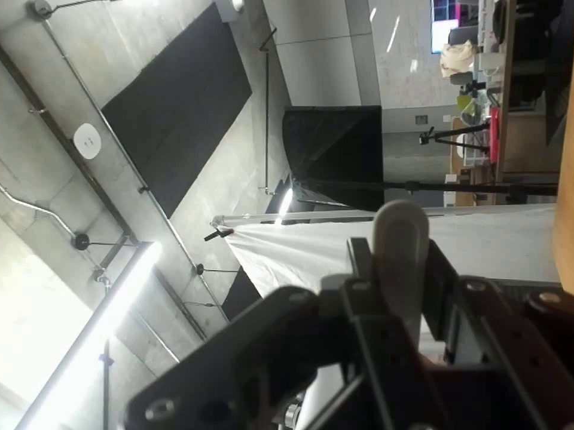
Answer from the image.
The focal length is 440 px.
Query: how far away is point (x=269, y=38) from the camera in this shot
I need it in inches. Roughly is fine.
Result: It's about 190 in away.
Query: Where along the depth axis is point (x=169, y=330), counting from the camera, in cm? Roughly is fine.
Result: Looks like 377 cm.
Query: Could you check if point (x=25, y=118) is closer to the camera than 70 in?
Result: nope
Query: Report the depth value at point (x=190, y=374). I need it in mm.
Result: Maybe 92 mm.
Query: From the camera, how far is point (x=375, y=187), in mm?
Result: 1454 mm or so.
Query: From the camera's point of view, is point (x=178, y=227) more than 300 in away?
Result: nope
